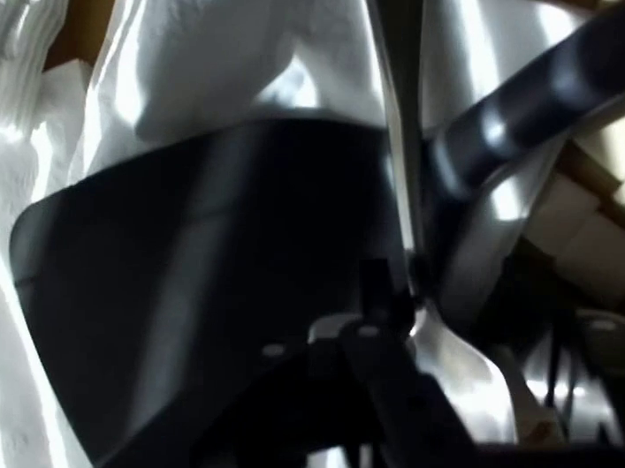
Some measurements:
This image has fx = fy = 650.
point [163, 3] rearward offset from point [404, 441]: 8 cm
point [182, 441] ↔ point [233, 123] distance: 10 cm
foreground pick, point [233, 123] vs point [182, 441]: Point [182, 441]
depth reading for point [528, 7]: 15 cm
